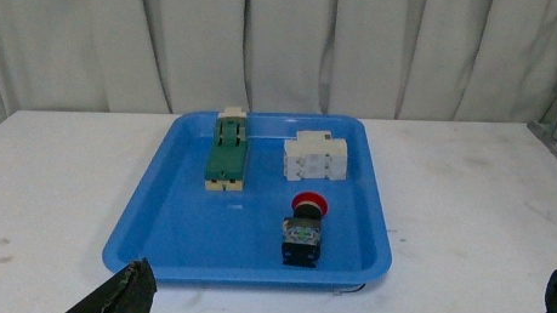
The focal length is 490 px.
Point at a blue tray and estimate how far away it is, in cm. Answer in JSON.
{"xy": [199, 235], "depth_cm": 50.1}
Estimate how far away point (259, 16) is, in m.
0.638
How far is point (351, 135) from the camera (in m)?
0.648
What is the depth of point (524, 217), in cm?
54.3
